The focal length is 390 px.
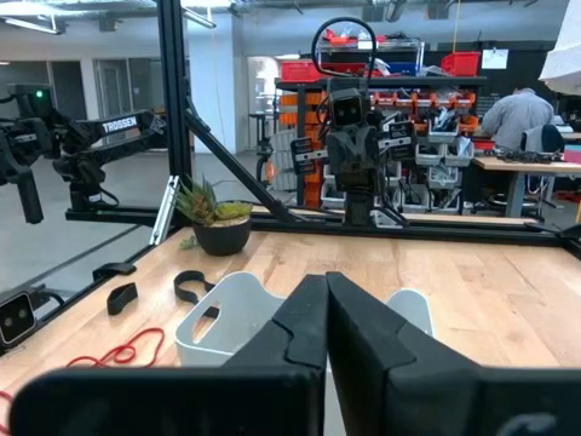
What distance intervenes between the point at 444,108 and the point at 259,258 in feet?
5.984

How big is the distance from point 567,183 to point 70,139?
4.124m

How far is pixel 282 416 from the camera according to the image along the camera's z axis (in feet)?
0.114

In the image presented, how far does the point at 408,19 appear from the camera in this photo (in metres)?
4.181

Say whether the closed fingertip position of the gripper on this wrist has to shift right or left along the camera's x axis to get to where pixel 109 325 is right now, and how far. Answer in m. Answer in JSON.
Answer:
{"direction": "left", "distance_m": 0.220}

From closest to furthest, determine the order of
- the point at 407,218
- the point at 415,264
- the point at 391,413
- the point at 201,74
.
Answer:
1. the point at 391,413
2. the point at 415,264
3. the point at 407,218
4. the point at 201,74

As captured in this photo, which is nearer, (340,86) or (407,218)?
(340,86)

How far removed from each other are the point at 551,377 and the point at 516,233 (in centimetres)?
79.7

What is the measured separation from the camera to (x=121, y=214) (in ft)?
2.748

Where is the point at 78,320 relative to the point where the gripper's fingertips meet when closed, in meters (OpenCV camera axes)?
(-0.262, 0.102, 0.350)

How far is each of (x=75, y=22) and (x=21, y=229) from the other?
2916 millimetres

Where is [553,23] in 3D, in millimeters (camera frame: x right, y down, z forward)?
(2523, -1863, 3771)

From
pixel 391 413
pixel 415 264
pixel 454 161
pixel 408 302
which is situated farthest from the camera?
pixel 454 161

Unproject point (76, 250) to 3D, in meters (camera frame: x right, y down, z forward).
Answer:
(-1.558, 0.233, 2.821)

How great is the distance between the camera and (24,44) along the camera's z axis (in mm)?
4719

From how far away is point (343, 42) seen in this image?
342.7cm

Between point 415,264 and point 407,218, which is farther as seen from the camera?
point 407,218

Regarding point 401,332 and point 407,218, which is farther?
point 407,218

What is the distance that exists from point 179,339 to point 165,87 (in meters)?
0.576

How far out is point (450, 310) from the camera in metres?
0.489

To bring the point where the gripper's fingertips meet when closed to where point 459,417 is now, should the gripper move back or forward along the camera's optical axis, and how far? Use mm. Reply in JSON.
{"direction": "back", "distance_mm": 72}

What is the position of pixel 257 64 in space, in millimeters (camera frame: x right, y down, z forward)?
(-416, -1907, 4879)

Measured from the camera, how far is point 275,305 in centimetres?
40.2

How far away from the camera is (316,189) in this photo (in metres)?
2.594

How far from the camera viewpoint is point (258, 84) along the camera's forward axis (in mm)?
4937

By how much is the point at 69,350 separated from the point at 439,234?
61.8 cm

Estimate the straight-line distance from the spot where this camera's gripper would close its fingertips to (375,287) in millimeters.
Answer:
460
